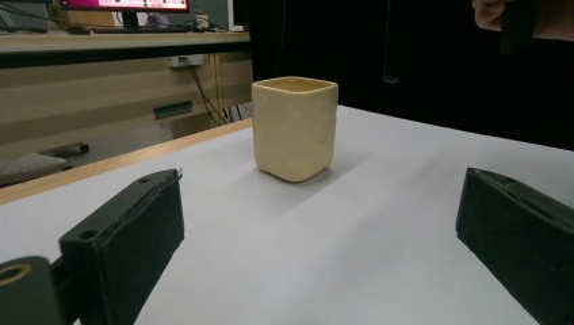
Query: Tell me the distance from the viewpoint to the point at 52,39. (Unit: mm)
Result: The camera is 1009 mm from the point at 52,39.
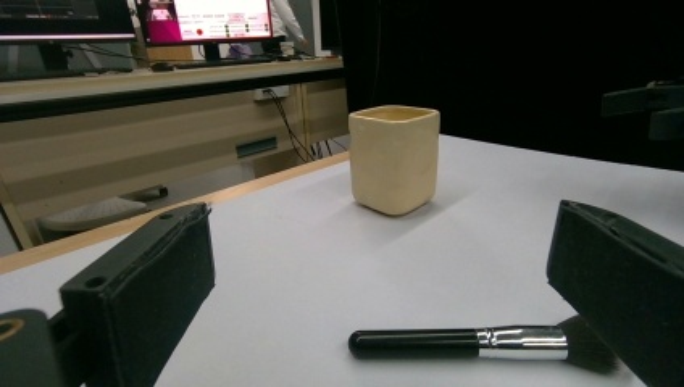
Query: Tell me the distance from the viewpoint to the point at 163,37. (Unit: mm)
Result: The camera is 1584 mm from the point at 163,37.
